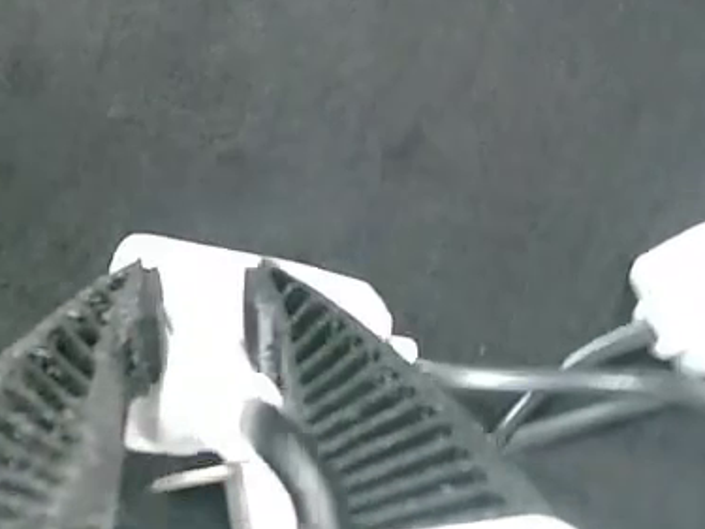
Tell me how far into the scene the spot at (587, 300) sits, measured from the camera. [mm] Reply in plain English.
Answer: That's 194 mm.
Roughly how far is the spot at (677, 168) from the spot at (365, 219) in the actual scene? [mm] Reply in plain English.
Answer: Roughly 80 mm.
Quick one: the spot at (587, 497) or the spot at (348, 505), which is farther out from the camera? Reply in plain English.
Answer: The spot at (587, 497) is further away.
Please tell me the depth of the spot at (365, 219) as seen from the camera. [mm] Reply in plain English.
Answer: Approximately 180 mm.
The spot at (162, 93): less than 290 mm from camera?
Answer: Yes
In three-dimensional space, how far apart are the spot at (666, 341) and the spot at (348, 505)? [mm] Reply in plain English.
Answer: It comes to 117 mm.
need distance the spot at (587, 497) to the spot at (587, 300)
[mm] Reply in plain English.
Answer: Around 40 mm.
